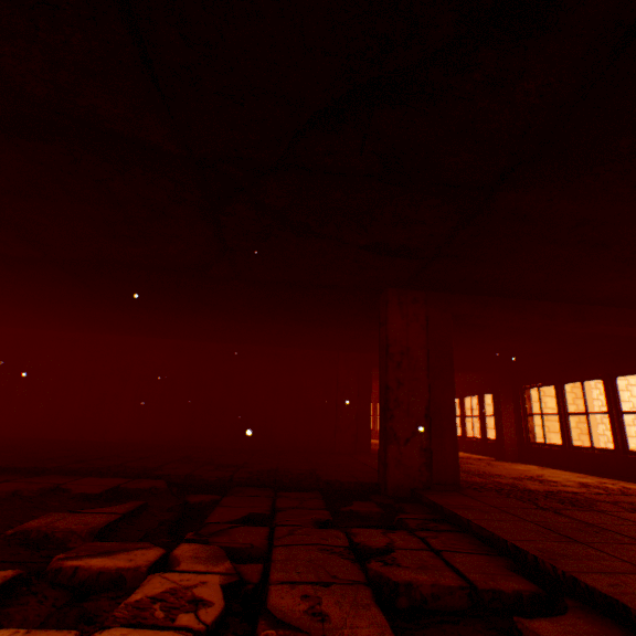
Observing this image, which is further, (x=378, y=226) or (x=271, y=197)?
(x=378, y=226)

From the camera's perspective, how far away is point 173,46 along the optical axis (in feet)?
5.88

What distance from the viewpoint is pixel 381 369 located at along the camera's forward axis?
5051 mm

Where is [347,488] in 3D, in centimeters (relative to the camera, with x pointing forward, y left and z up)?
(455, -38, -219)

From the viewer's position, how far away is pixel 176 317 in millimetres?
7449

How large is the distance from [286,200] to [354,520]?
307 centimetres

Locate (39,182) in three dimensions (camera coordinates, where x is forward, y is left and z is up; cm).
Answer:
(334, 262, 127)

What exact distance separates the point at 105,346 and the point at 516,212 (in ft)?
32.4

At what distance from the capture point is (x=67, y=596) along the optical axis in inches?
66.3

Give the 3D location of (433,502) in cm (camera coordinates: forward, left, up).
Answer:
(370, -121, -194)

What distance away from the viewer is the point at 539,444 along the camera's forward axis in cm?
897

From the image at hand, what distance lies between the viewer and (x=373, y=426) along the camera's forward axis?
755 inches

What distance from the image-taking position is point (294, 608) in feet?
5.14

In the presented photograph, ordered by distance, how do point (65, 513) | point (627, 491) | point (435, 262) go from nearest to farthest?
point (65, 513) → point (435, 262) → point (627, 491)

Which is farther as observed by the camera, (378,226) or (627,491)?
(627,491)

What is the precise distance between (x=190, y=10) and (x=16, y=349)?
10.7 m

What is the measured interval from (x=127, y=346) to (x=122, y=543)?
8.37 m

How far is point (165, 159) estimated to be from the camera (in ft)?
9.54

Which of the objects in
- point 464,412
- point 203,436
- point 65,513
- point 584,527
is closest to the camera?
point 65,513

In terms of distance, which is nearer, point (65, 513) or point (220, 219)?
point (65, 513)

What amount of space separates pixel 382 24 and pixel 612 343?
25.8 feet

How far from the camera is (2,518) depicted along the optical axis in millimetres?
2694

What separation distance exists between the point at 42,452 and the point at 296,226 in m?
5.76
